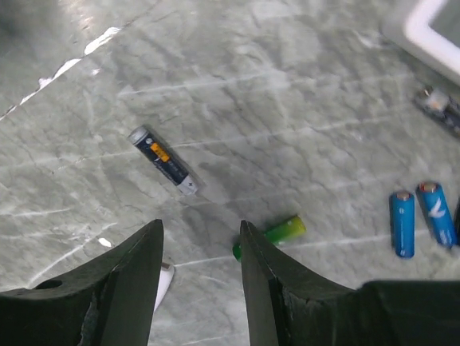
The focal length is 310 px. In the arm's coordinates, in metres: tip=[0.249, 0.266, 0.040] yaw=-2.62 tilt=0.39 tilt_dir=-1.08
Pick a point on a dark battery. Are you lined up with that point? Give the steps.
Dark battery: at (438, 104)
Going straight down, the gripper lands at: (200, 200)
Offset right in the image ≈ 0.108 m
Offset up in the image ≈ 0.054 m
Image right, in the arm's axes = (cos(yaw), sin(yaw)) = (cos(-2.62), sin(-2.62)) = (-0.867, -0.498)
Image up, in the arm's axes = (-sin(yaw), cos(yaw)) = (0.498, -0.867)
Move = offset right × image right + offset up × image up = 0.108 × (-0.867, -0.498) + 0.054 × (0.498, -0.867) = (-0.067, -0.101) m
Target = tip + move = (0.249, 0.266) + (-0.067, -0.101) = (0.182, 0.165) m
Distance to move = √((-0.067)² + (-0.101)²) = 0.121 m
Lined up (within 0.02 m)? 0.121 ≥ 0.02, so no
